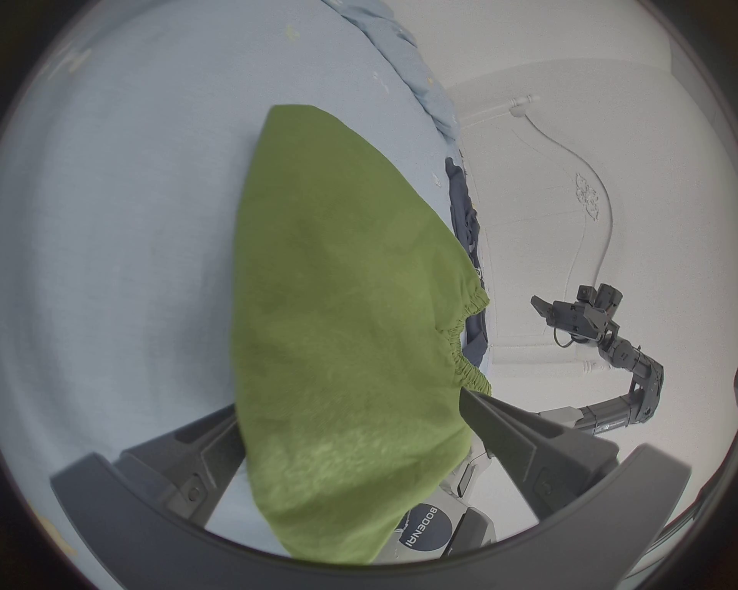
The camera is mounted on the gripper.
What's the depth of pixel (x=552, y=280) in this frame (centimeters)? ~62.3 cm
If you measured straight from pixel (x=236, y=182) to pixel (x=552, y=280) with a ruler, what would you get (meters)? ~0.970 m
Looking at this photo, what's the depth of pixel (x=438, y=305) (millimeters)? ~195 mm
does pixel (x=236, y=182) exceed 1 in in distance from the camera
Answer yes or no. Yes
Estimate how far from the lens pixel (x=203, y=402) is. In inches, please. ~2.5 in
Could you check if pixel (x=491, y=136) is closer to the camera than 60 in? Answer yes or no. Yes
